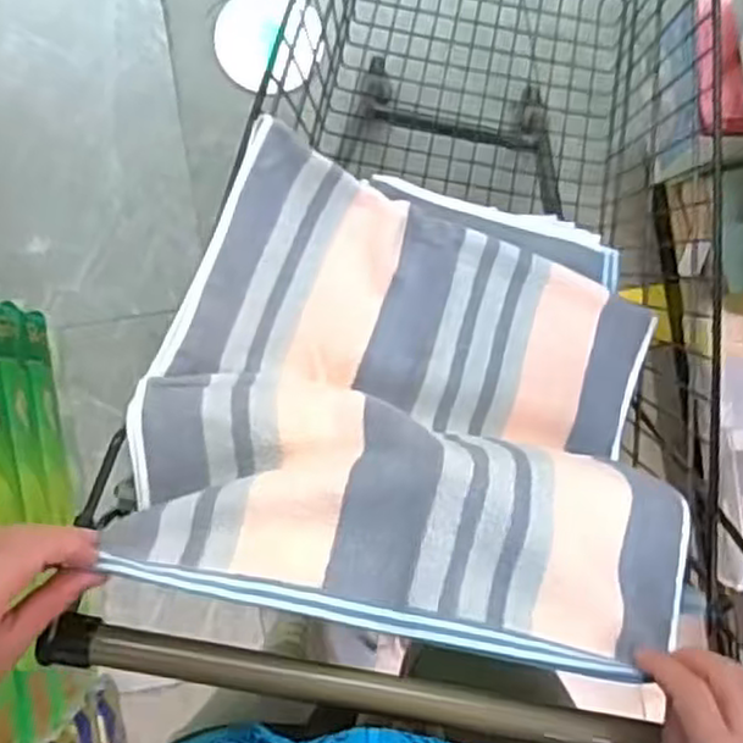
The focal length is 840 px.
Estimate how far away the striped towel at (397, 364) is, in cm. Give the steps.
Edge pixels: (127, 408), (690, 530)
Actual size ≈ 41.9 cm
Size in pixels = √((690 − 127)² + (530 − 408)²) = 576 px
Distance from the camera = focal length × actual size / size in pixels = 840 × 41.9 / 576 = 61.1 cm
